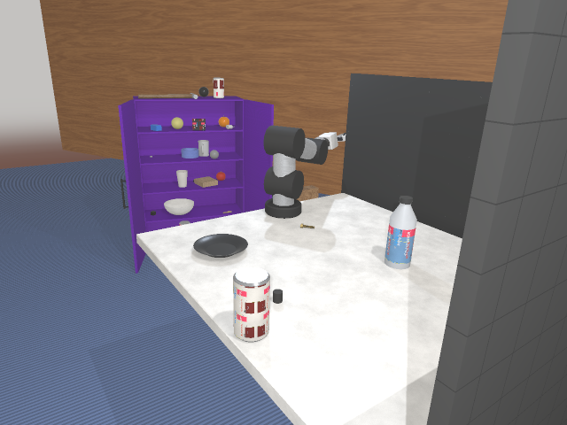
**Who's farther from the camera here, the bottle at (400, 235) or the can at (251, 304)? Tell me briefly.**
Probably the bottle.

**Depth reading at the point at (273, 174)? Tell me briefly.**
It's 134 cm away.

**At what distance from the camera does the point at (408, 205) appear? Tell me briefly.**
101 cm, roughly.

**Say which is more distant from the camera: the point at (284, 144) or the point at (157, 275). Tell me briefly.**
It would be the point at (157, 275).

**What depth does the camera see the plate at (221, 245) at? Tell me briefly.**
It's roughly 114 cm from the lens.

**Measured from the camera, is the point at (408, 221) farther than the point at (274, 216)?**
No.

